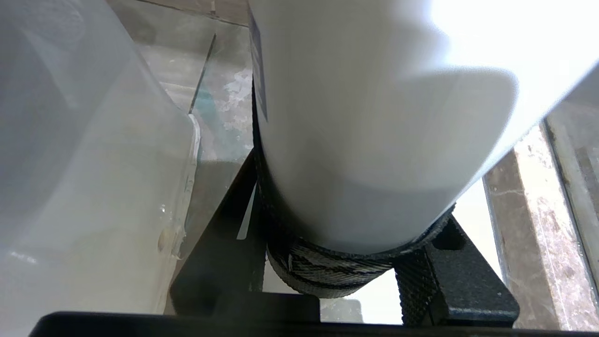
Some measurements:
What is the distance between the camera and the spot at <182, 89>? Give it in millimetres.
About 321 mm.

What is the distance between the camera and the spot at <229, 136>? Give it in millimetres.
About 307 mm.

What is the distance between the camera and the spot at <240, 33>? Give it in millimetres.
About 365 mm.

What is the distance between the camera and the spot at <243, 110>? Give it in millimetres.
About 323 mm.

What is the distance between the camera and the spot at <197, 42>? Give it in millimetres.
About 347 mm.

